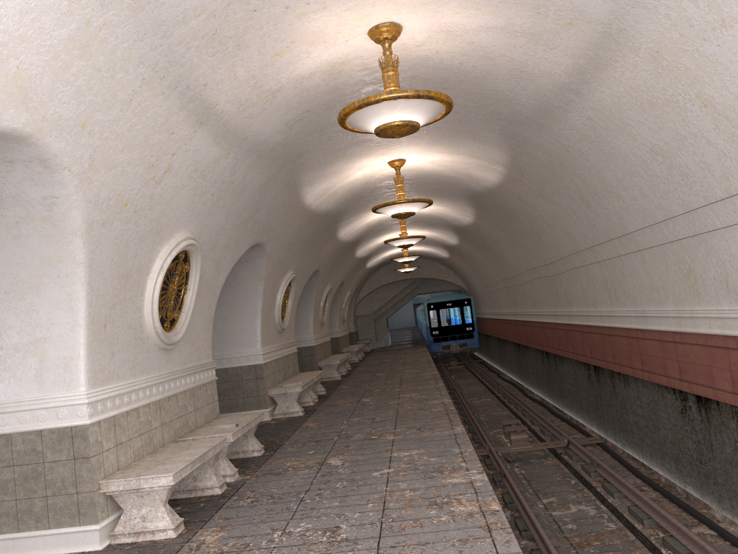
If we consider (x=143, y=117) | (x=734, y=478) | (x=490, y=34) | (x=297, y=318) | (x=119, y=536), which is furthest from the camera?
(x=297, y=318)

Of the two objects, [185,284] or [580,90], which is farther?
[185,284]

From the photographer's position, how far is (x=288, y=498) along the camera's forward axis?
5.80 m

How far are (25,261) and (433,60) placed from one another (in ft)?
13.5

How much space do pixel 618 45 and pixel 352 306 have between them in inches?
954

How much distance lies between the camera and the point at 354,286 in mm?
25616

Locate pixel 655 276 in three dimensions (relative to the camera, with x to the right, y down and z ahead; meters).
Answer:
(3.37, 0.00, 7.51)

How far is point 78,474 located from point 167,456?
3.06 ft

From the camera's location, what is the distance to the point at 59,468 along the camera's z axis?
5051 millimetres

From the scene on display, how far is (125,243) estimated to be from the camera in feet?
18.1

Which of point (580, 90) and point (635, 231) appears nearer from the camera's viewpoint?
point (580, 90)

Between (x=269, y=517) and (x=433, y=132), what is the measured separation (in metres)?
5.60

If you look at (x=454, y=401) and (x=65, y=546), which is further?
(x=454, y=401)

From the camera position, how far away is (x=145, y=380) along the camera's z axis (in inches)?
243

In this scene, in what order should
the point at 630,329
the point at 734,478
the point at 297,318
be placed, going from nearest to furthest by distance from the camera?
1. the point at 734,478
2. the point at 630,329
3. the point at 297,318

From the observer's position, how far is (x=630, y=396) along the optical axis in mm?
9374

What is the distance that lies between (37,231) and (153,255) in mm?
1450

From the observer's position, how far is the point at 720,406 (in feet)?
21.7

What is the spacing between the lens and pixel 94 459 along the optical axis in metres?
5.08

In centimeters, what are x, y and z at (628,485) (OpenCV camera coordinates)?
(309, 248, 759)

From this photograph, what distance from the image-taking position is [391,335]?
154ft

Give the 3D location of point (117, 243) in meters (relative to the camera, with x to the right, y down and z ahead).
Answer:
(-2.11, -0.28, 5.36)

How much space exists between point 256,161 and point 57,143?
129 inches
